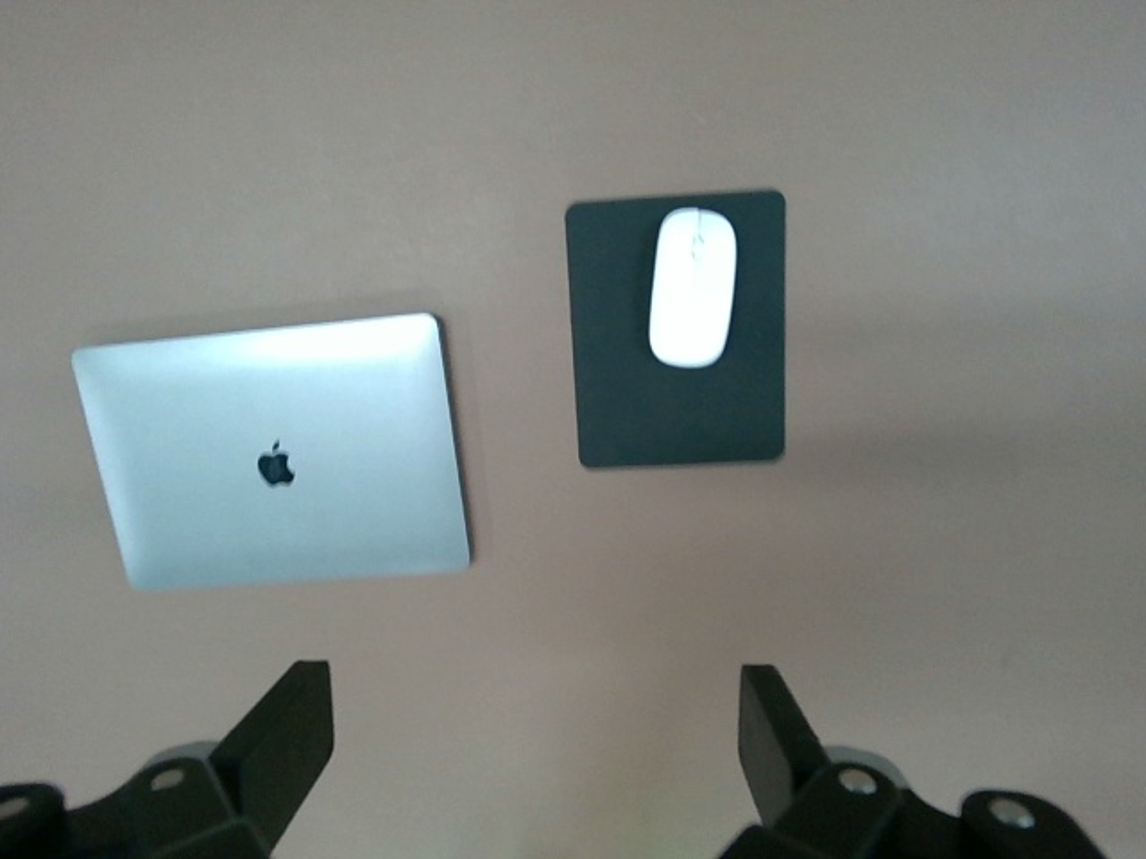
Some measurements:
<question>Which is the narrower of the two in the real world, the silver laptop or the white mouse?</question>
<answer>the white mouse</answer>
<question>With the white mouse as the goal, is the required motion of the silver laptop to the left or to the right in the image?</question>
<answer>right</answer>
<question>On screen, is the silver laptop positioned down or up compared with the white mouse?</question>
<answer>down</answer>
